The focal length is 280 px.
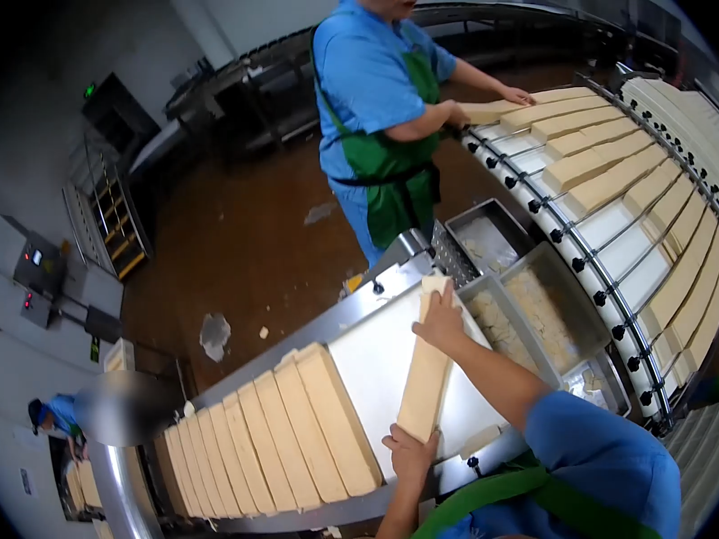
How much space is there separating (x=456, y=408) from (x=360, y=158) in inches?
27.29

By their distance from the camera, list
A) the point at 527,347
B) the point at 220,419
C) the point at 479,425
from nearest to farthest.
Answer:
the point at 479,425 → the point at 220,419 → the point at 527,347

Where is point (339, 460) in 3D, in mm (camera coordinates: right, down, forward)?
(-47, 437, 523)

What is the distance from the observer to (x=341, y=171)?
2.508ft

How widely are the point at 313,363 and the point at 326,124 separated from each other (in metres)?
0.642

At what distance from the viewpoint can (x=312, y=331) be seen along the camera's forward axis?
740mm

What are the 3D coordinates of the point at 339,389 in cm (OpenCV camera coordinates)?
(-4.7, 28.7, 61.5)

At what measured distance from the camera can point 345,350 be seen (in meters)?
0.682

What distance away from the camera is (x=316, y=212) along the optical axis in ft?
7.925

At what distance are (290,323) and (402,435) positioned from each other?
1580 millimetres

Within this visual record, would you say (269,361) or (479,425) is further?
(269,361)

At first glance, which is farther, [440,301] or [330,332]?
[330,332]

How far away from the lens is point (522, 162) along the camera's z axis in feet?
2.181

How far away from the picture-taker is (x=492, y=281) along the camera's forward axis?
1253 millimetres

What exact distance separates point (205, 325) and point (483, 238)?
2360 millimetres

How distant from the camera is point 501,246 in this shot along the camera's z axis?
1599 mm

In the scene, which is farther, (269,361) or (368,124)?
(269,361)

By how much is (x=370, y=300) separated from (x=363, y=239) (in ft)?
1.128

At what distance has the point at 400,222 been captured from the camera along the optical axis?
2.951 ft

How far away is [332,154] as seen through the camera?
758 millimetres

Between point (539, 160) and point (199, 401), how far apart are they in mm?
1425

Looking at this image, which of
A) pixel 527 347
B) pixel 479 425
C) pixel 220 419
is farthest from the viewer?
pixel 527 347

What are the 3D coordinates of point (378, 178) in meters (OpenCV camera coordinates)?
(0.054, -0.258, 0.754)
